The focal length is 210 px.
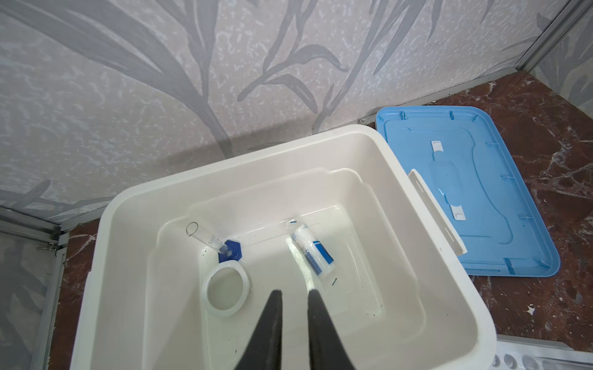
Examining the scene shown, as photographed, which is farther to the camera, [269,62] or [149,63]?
[269,62]

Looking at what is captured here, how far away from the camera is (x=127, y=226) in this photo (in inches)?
9.25

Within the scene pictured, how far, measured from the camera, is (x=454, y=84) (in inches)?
21.63

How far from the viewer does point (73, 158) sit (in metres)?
0.340

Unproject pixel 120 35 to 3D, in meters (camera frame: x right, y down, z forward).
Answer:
(-0.208, -0.165, 0.246)

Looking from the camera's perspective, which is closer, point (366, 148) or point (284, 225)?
point (366, 148)

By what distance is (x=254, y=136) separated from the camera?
17.50 inches

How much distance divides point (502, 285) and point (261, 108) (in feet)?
1.596

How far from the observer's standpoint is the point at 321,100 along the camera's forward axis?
43.5 centimetres

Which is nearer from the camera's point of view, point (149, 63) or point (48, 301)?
point (149, 63)

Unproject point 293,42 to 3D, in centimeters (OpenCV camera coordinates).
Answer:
(-0.4, -20.8, 32.5)

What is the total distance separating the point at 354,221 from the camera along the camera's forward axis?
360 millimetres

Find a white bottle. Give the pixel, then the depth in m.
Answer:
(313, 253), 0.327 m

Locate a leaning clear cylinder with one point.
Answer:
(208,238)

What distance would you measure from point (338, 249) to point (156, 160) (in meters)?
0.377

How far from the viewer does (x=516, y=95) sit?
0.499 meters

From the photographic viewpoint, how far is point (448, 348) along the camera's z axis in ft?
0.565

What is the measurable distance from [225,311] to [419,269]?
0.254m

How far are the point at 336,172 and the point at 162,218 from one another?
24.8 centimetres
